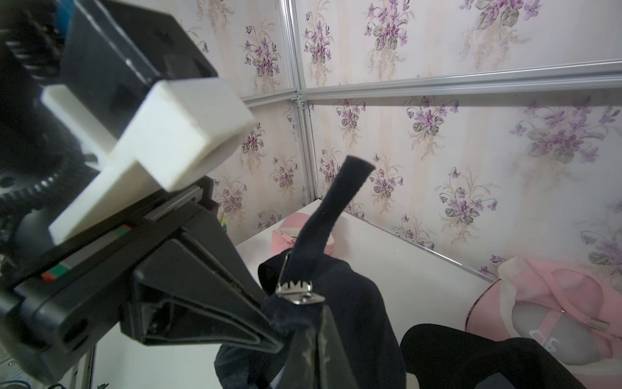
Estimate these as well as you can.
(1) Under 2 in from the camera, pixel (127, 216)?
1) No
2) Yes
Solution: 1
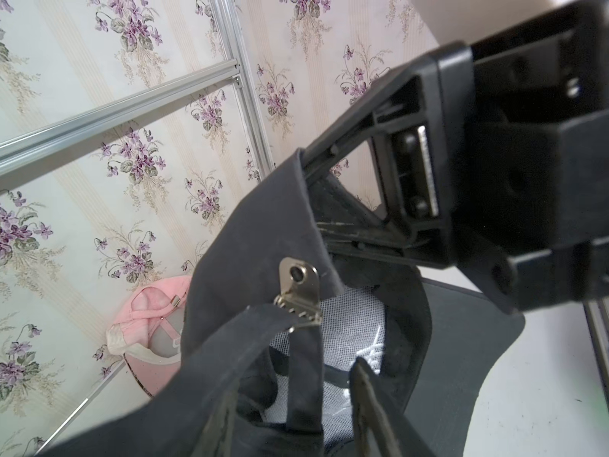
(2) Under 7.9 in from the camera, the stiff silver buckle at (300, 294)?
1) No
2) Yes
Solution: 2
